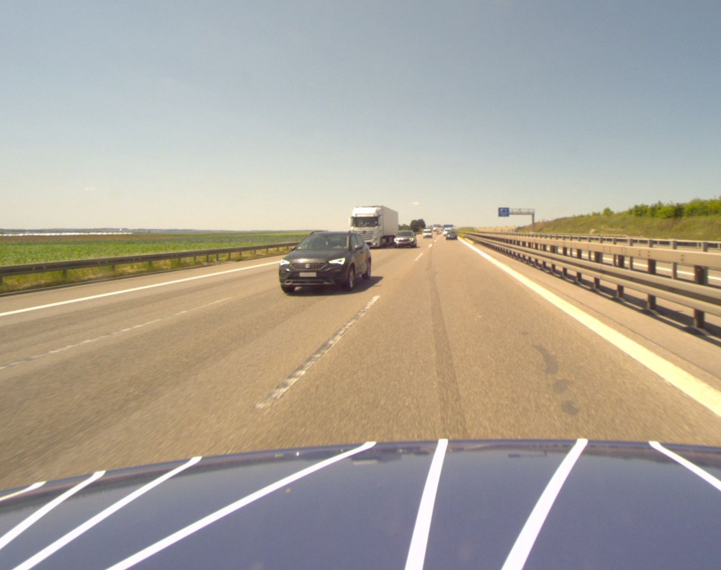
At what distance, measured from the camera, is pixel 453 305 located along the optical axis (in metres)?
8.89

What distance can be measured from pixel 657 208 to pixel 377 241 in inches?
1952

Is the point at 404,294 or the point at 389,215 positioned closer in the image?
the point at 404,294

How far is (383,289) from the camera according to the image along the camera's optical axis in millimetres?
11957

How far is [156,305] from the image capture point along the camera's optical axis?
11.5 m

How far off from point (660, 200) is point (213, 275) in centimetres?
7131

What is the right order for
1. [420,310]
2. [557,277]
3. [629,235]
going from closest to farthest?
[420,310] → [557,277] → [629,235]

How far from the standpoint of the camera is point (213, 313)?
991 cm

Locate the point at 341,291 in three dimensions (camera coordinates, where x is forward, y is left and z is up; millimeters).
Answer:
(12033, 389, -143)

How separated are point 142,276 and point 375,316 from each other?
1359cm

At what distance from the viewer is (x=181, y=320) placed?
927cm

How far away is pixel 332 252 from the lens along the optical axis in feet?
44.6

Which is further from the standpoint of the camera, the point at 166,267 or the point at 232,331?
the point at 166,267

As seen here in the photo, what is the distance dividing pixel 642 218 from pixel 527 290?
217ft

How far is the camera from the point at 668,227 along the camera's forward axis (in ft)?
157

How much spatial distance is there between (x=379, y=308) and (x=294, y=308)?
1955 mm

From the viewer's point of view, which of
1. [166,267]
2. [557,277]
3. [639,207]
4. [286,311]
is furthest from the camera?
[639,207]

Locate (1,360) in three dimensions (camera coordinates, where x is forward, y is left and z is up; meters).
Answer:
(7.22, 4.93, -0.99)

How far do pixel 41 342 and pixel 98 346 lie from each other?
1312 millimetres

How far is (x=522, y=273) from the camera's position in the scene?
1400 centimetres

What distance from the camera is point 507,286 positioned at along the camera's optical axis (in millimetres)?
11211

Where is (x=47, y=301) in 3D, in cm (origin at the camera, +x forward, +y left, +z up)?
(1354, 836, -31)

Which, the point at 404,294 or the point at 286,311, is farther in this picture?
the point at 404,294
